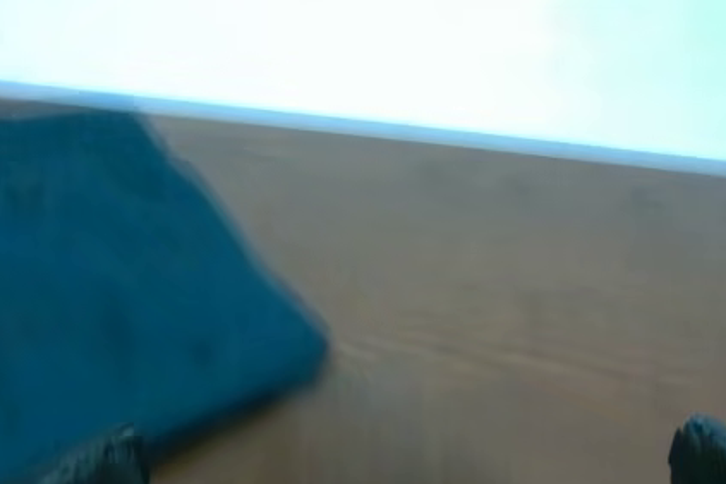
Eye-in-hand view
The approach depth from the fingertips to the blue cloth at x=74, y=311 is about 13.2 cm.
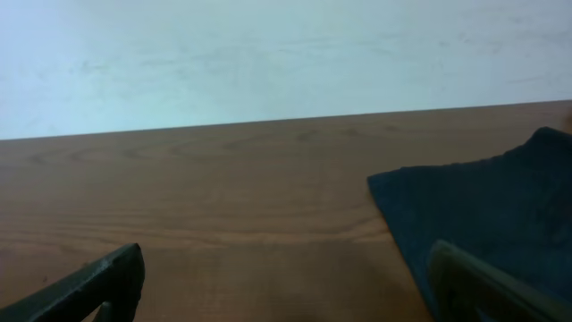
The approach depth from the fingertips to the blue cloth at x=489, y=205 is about 20.3 cm.
